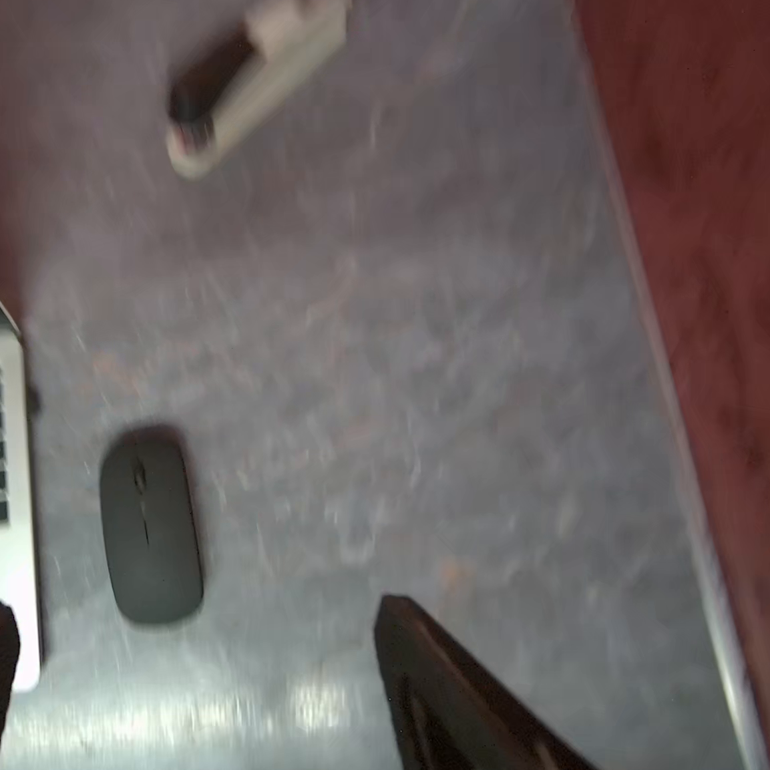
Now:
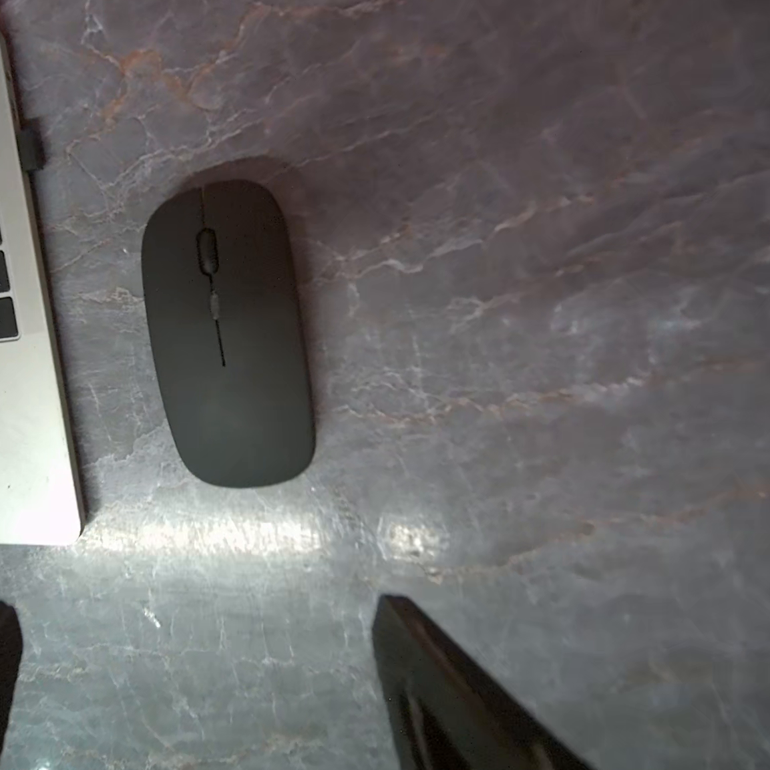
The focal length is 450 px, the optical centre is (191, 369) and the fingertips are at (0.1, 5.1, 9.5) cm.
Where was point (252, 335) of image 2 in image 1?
[164, 523]
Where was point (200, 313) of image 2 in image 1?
[133, 509]
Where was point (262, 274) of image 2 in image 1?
[170, 483]
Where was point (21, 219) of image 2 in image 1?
[20, 448]
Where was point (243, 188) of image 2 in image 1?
[159, 435]
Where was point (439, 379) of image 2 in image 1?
[272, 549]
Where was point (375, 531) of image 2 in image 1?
[245, 658]
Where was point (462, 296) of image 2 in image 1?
[280, 500]
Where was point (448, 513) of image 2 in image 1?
[286, 638]
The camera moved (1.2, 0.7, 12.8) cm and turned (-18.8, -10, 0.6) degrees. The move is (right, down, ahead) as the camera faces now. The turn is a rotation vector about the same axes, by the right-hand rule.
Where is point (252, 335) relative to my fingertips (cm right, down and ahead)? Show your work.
In image 1: (164, 523)
Lens distortion: small, but non-square pixels can throw off triangulation
Depth: about 16.3 cm
Right of the camera = (x - centre x) * depth / focal length = (252 - 191) * 16.3 / 450 = 2.2 cm
Down from the camera = (y - centre y) * depth / focal length = (335 - 369) * 16.3 / 450 = -1.2 cm
From the fingertips = (right, down, depth) - fingertips = (2.2, -1.2, 16.3) - (0.1, 5.1, 9.5) = (2.1, -6.3, 6.8) cm
Would closing now pinch that exact spot? no
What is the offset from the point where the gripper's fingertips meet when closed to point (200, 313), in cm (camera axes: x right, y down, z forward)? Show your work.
In image 1: (133, 509)
Lens distortion: small, but non-square pixels can throw off triangulation
Depth: about 16.7 cm
Right of the camera: about 0.3 cm
Down from the camera: about -1.9 cm
From the fingertips = (right, down, depth) - fingertips = (0.3, -1.9, 16.7) - (0.1, 5.1, 9.5) = (0.2, -7.0, 7.2) cm
Would closing now pinch that exact spot? no
